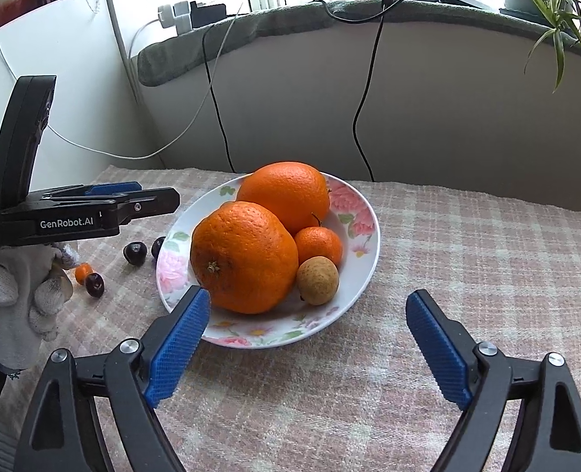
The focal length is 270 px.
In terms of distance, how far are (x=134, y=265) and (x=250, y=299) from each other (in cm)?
16.8

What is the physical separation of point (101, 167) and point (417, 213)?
57.4 centimetres

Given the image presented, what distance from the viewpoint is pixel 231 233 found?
156mm

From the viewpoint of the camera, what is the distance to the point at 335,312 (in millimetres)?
154

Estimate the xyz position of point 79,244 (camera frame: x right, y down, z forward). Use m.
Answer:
(-0.299, 0.018, 0.304)

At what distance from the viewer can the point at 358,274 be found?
0.174 metres

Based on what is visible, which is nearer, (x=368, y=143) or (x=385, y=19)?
(x=385, y=19)

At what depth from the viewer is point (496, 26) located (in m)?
0.184

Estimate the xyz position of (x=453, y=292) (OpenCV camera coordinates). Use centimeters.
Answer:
(12.2, 4.5, 17.8)

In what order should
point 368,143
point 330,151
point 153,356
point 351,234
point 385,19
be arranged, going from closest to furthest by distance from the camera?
point 153,356 → point 351,234 → point 385,19 → point 368,143 → point 330,151

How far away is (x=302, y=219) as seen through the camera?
200 mm

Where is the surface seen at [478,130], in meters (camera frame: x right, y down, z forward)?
(0.258, -0.142, 0.291)

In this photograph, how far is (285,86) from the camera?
35.6 cm

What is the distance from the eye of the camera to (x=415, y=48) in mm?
256

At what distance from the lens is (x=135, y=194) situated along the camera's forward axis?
161mm

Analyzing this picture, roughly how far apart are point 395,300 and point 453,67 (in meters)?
0.295

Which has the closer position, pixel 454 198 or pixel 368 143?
pixel 454 198

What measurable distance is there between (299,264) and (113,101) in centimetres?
55.1

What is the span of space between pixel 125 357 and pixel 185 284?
141 mm

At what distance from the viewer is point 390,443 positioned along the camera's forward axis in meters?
0.117

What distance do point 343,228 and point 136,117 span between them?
0.559 meters

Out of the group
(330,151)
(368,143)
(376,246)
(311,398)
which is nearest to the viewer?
(311,398)

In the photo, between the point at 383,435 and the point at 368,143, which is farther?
the point at 368,143
